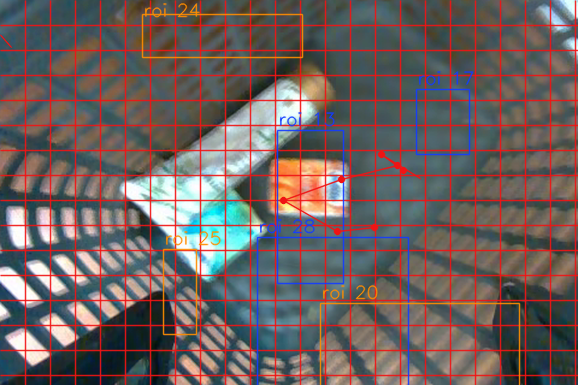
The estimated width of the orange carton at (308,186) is 8.1 cm.
